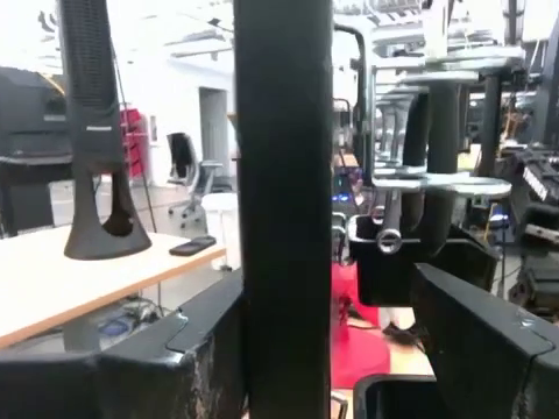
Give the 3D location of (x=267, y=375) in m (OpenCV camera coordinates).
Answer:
(-0.003, 0.037, 0.084)

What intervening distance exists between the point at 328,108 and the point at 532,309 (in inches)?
27.87

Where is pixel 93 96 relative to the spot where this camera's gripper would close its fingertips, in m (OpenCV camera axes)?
(-0.537, -0.339, 0.993)

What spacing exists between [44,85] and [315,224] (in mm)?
2727

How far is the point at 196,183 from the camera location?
5013 millimetres

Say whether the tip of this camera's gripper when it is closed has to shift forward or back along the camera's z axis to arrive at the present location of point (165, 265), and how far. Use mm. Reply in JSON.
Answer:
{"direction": "forward", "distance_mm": 1005}

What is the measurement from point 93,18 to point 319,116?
1195 millimetres

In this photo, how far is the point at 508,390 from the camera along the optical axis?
0.061 m

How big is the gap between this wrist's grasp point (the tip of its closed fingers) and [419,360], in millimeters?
642

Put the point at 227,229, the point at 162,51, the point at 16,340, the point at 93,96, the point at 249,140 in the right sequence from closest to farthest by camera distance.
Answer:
1. the point at 249,140
2. the point at 16,340
3. the point at 93,96
4. the point at 227,229
5. the point at 162,51

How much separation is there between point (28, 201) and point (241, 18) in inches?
109.45

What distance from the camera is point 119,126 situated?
1.162m

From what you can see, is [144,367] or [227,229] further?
[227,229]

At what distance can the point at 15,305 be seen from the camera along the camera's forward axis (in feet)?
2.772

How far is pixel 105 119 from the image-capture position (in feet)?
3.724

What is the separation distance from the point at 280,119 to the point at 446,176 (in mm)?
107

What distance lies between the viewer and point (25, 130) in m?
2.303

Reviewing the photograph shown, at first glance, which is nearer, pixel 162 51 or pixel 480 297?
pixel 480 297

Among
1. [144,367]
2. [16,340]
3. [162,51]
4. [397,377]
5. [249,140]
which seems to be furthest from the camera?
[162,51]

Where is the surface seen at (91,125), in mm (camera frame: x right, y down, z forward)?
(-534, -241, 1120)

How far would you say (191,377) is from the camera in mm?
55

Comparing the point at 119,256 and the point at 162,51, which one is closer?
the point at 119,256

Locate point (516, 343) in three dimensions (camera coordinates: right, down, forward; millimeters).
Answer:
(39, 22, 59)

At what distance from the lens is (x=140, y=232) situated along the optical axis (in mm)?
1303

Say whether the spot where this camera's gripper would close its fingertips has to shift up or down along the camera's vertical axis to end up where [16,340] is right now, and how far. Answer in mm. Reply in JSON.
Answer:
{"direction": "down", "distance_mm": 228}

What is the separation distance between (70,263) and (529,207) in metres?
1.128

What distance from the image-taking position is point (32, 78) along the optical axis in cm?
228.2
